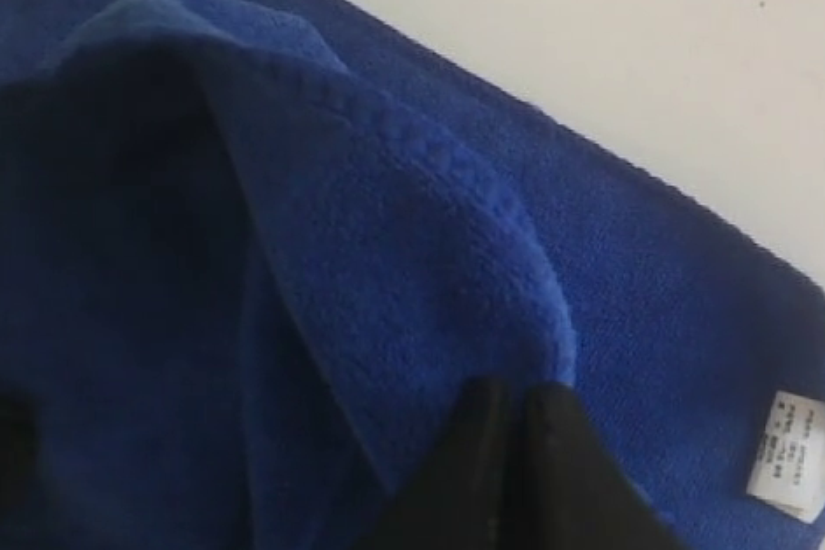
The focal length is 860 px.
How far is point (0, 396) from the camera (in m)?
0.184
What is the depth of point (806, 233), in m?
0.218
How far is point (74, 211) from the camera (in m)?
0.195
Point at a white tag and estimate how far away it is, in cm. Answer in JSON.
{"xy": [804, 444], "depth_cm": 19.3}
